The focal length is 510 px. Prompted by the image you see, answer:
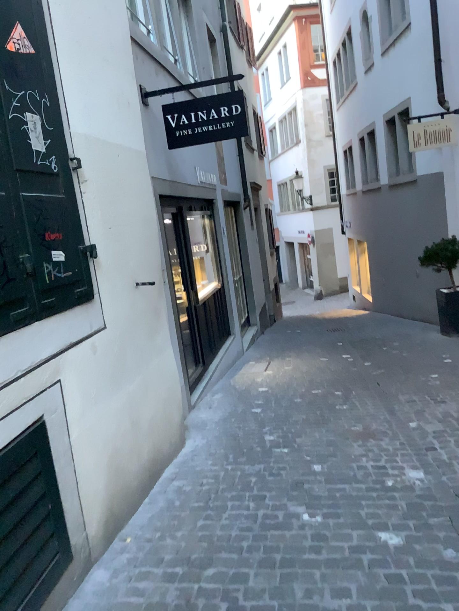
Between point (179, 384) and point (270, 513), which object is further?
point (179, 384)

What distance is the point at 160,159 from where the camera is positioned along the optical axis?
486cm

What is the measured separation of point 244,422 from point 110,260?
220cm

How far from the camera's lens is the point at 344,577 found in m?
2.07

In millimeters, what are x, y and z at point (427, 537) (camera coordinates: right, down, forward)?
(916, 1095, 2340)

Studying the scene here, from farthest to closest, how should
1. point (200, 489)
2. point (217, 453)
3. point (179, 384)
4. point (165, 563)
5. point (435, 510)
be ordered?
point (179, 384)
point (217, 453)
point (200, 489)
point (435, 510)
point (165, 563)

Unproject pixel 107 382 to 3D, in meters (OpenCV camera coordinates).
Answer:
(-0.61, 0.42, 2.59)

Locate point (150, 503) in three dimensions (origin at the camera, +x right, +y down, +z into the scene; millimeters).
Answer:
(-438, 1154, 2869)

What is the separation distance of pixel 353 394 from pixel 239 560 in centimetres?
290

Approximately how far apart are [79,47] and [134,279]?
49.7 inches

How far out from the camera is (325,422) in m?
4.15

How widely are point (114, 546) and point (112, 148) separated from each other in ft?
6.98

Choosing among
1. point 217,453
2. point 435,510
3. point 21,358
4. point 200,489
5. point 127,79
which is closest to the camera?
point 21,358

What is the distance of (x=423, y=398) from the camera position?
452 centimetres

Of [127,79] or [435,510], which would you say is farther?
[127,79]

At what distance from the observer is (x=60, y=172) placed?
2.28 metres

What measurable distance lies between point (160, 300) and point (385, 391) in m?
2.55

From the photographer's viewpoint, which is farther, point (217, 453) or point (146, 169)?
point (217, 453)

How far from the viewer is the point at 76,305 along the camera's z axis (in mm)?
2314

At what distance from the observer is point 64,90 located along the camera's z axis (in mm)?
2422

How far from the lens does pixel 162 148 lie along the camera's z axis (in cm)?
481

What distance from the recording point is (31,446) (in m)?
1.88

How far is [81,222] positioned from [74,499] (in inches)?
49.2
